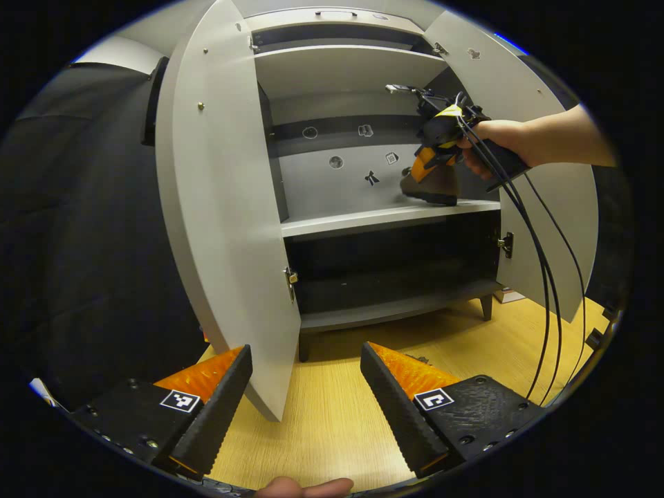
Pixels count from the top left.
Q1. the depth at the shoe seen at x=431, y=185 in inches? A rough figure will do.
A1. 14

Q2. For the log: distance between the shoe seen at x=431, y=185 and the spot at pixel x=256, y=361 in inches? A rough figure will do.
A2. 16

Q3. I want to know how far the spot at pixel x=319, y=210 is from the camera. In inches, please. A rough figure will do.
A3. 24

Q4. Checking: how far is the spot at pixel x=150, y=386 from my camera right now in inches? A rough figure will do.
A4. 2

Q5. Which is further into the scene, the spot at pixel x=256, y=361 or the spot at pixel x=365, y=133?
A5. spot at pixel x=365, y=133

